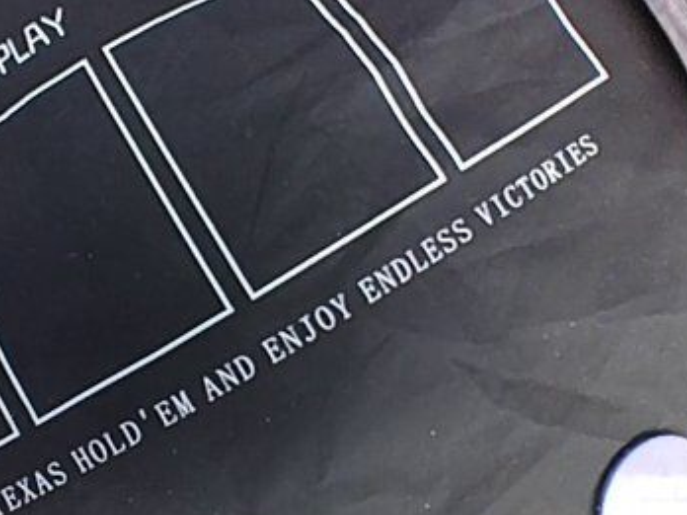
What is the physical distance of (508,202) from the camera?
0.687 feet

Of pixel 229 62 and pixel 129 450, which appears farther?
pixel 229 62

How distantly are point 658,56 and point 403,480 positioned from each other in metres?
0.17

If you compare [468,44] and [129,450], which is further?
[468,44]

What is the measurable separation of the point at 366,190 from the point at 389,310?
3.7 cm

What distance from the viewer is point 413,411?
0.20 meters

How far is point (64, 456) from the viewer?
0.595 feet

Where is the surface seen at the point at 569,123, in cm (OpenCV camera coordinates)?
(7.7, -4.4, 21.6)

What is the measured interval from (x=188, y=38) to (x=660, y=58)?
170 millimetres

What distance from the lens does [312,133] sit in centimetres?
20.6

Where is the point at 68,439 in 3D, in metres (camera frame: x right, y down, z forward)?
(-0.080, 0.055, 0.182)

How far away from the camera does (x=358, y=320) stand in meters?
0.20

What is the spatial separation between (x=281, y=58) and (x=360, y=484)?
0.13 m

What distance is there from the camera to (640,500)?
7.80 inches

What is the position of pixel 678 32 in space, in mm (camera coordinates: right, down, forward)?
(121, -77, 212)

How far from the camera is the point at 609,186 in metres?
0.21

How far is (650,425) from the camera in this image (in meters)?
0.20

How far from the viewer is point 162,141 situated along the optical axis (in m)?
0.20

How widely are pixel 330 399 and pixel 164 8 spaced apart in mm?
137

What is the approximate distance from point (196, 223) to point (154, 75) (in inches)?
2.01

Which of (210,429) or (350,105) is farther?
(350,105)
